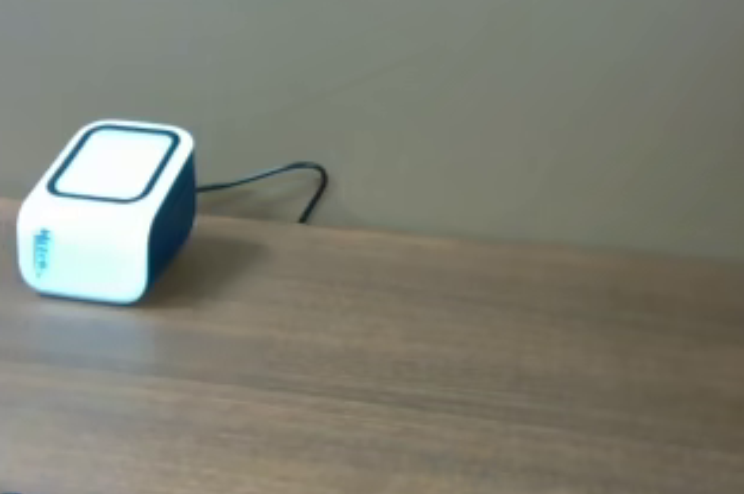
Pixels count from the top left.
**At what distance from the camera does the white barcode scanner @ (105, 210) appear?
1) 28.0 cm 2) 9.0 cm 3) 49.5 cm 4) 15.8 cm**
3) 49.5 cm

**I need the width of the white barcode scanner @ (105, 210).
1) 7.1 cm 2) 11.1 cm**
2) 11.1 cm

